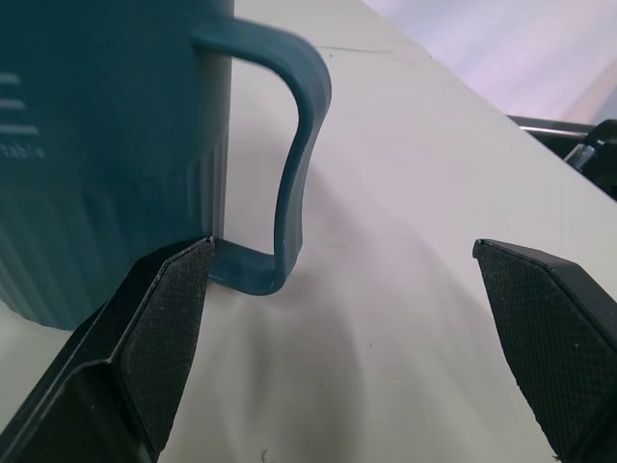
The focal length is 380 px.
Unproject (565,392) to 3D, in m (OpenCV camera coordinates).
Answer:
(0.046, 0.028, 0.066)

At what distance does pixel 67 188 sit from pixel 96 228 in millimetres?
13

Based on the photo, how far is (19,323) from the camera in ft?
0.379

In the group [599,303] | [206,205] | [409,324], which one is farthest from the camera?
[409,324]

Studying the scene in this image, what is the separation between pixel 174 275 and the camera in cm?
7.5

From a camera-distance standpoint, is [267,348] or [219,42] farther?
[267,348]

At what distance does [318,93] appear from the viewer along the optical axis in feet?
0.283

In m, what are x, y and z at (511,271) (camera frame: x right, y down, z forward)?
(0.047, 0.009, 0.085)

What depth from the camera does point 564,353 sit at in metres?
0.067

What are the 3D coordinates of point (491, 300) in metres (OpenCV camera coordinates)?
(0.047, 0.018, 0.095)

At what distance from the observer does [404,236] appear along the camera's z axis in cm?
17.6

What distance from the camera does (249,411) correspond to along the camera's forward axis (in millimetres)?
109

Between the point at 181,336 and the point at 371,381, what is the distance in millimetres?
68

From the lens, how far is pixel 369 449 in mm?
104

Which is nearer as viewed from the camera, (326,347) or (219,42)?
(219,42)

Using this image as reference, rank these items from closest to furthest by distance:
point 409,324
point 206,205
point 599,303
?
point 599,303 → point 206,205 → point 409,324

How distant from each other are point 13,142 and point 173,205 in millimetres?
34

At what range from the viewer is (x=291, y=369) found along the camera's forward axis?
0.394 ft

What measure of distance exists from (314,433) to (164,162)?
8.3cm

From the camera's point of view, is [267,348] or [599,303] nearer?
[599,303]

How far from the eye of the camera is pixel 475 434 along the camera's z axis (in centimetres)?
10.9

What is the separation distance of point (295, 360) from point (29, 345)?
7.9 centimetres

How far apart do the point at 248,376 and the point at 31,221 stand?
0.072 m
